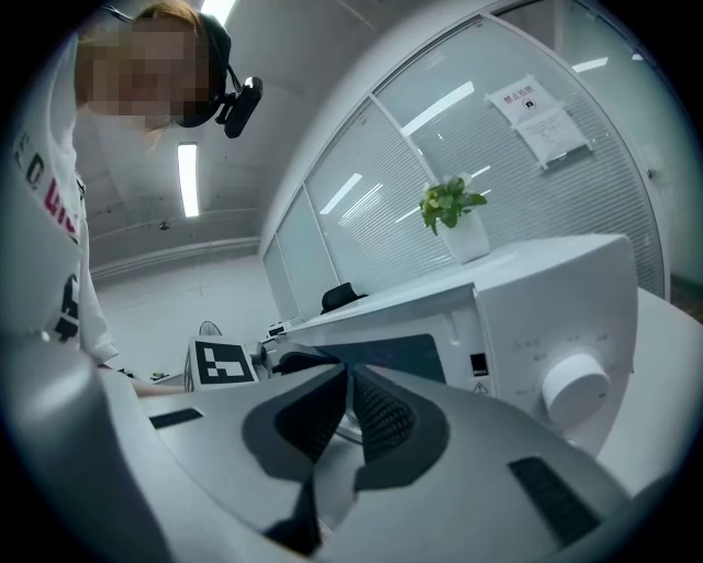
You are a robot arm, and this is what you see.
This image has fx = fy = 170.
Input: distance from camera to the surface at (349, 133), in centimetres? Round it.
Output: 109 cm
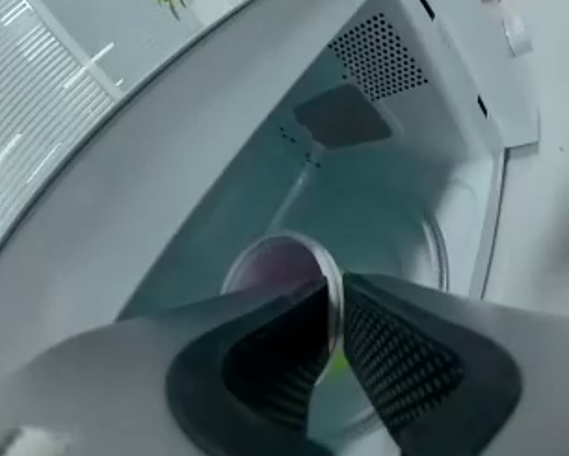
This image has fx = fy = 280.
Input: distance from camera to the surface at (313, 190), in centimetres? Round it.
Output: 38 cm
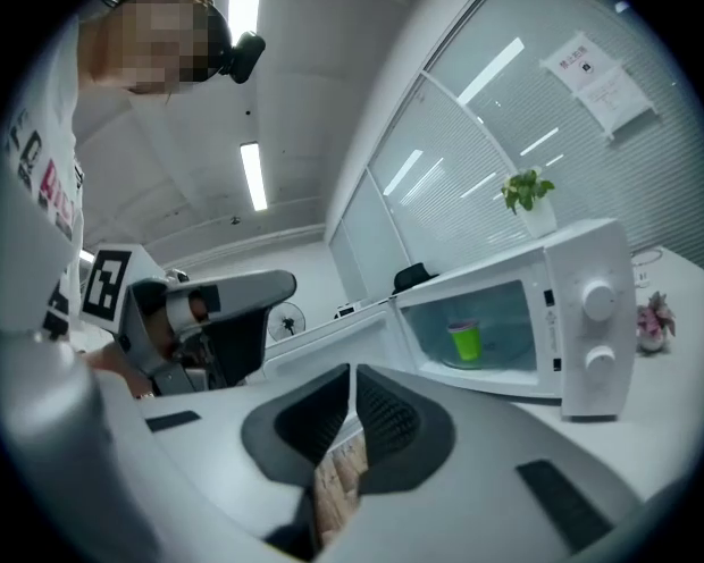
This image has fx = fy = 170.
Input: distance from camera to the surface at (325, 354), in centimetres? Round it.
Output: 33 cm
